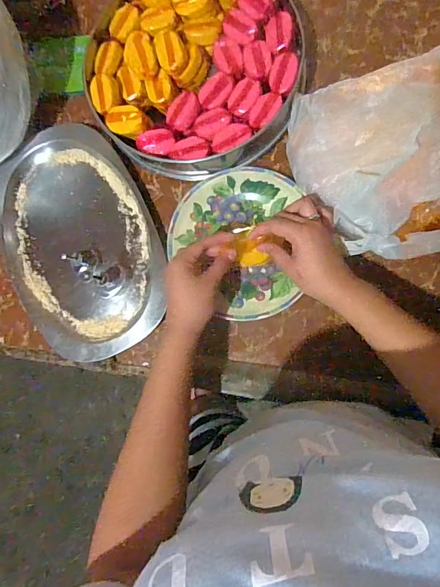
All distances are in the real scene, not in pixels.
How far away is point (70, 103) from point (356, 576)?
2.159 feet

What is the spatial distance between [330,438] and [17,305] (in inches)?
19.31

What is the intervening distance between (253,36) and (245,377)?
1.470ft

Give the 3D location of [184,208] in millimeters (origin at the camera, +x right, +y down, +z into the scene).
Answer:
(-48, -120, 552)

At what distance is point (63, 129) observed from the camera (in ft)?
1.97

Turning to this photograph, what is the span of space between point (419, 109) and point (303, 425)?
0.34 meters

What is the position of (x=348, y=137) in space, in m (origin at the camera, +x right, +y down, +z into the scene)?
(0.154, -0.187, 0.460)

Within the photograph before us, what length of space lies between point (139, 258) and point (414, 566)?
1.539 feet

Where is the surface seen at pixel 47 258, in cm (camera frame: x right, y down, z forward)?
(-25.3, -5.4, 60.1)

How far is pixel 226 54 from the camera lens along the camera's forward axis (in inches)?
20.57

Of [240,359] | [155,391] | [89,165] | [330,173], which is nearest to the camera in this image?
[155,391]

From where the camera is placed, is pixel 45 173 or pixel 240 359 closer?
pixel 240 359

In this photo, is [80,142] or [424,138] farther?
[80,142]

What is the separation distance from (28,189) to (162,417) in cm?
41.2

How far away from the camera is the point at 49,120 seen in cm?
60.6

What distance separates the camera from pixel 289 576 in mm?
201

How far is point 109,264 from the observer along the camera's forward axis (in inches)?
22.62

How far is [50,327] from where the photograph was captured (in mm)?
587

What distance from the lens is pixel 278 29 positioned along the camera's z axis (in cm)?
49.8

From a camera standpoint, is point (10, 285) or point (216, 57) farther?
point (10, 285)

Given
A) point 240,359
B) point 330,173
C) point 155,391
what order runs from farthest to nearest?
point 240,359, point 330,173, point 155,391

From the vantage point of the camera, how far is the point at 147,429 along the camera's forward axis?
1.362 feet

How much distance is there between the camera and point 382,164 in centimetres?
43.9
